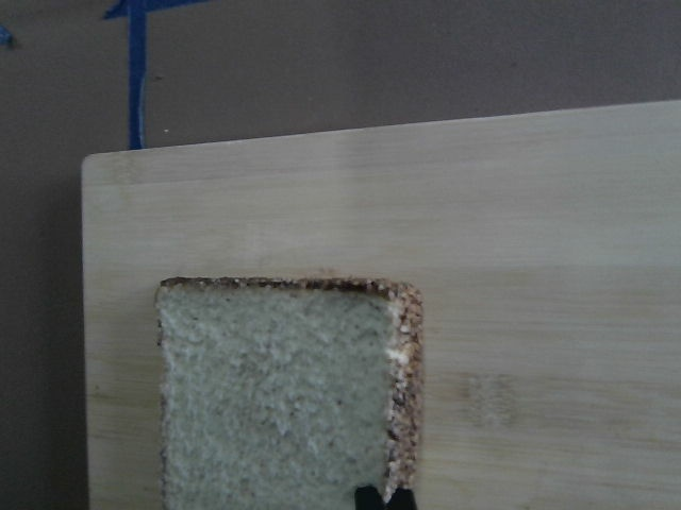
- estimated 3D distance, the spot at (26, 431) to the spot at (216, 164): 18 centimeters
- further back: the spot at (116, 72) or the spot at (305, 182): The spot at (116, 72)
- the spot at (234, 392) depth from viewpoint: 15 centimeters
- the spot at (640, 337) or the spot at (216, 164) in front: The spot at (640, 337)
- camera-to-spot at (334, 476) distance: 14 centimeters
